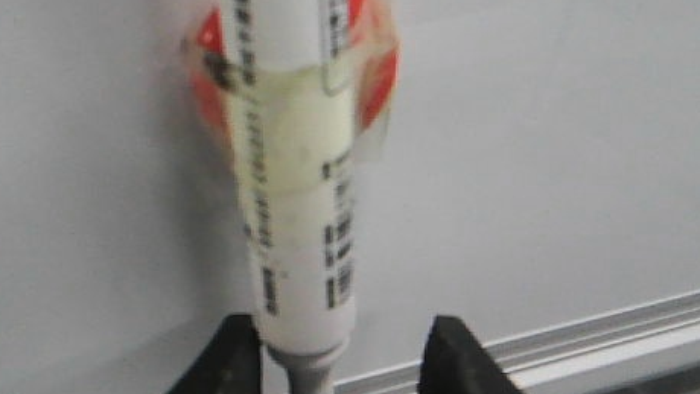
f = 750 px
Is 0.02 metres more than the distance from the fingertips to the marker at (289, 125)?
No
